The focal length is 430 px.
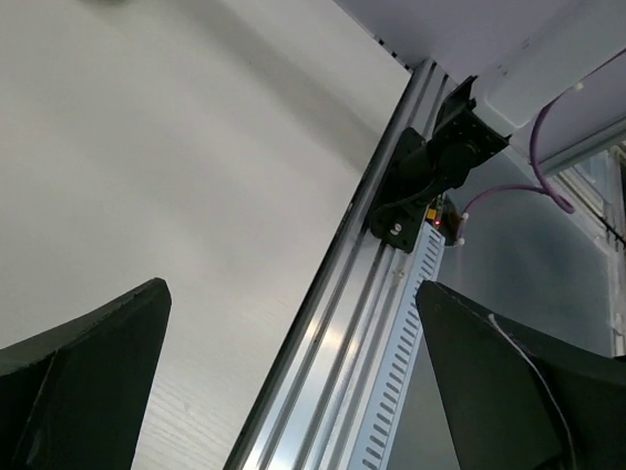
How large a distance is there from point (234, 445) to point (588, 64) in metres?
0.417

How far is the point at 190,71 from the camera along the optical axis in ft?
1.469

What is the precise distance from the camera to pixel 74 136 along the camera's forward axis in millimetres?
352

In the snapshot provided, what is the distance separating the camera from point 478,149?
0.446m

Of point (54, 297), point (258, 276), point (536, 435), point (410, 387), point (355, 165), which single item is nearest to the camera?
point (536, 435)

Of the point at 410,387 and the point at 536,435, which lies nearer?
the point at 536,435

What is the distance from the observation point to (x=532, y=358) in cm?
8.4

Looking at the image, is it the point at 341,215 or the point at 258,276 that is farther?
the point at 341,215

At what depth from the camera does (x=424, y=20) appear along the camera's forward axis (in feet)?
2.318

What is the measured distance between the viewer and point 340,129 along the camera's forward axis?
548 millimetres

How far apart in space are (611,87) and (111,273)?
2.483 feet

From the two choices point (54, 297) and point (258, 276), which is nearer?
point (54, 297)

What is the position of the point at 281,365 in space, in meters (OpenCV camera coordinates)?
(-0.028, 0.115, 0.381)

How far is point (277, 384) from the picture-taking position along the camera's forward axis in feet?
1.210

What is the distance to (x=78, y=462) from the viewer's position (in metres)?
0.088

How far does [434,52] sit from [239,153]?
46.8cm

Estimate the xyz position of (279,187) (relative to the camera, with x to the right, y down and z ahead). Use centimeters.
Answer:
(-3.5, -4.9, 45.3)

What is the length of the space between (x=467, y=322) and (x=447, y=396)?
0.028 m

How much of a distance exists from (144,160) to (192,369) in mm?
186

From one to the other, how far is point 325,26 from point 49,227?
0.476 metres

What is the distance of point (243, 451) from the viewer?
33.1 centimetres

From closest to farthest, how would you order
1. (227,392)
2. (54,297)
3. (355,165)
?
(54,297), (227,392), (355,165)

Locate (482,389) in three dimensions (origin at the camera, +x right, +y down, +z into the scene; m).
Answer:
(0.040, 0.036, 0.101)
